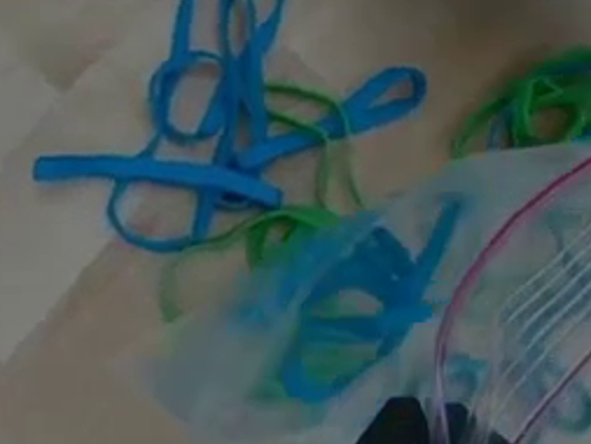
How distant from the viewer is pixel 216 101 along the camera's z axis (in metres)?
0.274

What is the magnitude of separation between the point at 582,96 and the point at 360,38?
0.303ft

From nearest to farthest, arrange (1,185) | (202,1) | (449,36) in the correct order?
(1,185) → (202,1) → (449,36)

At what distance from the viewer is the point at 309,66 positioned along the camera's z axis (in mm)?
285

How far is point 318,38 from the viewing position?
28.7 centimetres

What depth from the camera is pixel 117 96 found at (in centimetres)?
26.8

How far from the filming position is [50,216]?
0.258 metres

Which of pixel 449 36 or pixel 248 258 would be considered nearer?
pixel 248 258

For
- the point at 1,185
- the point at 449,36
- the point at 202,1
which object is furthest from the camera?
the point at 449,36

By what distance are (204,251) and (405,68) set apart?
4.06 inches

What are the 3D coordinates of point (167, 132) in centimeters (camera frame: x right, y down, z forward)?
(-4.4, -3.0, 26.9)

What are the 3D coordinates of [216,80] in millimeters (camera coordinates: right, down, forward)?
(-27, -49, 276)

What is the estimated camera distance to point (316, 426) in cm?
26.8

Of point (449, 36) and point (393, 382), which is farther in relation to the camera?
point (449, 36)

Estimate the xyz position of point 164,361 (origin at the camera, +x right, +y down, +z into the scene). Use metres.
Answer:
(-0.045, 0.048, 0.262)

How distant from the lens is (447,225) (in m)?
0.285

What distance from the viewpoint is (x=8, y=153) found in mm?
257

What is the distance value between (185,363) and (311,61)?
0.388ft

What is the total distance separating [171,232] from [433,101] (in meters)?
0.112

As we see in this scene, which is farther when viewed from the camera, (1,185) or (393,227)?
(393,227)

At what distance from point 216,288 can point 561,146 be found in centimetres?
14.9

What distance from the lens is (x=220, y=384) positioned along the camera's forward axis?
0.869ft

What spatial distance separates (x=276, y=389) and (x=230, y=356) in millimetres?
20
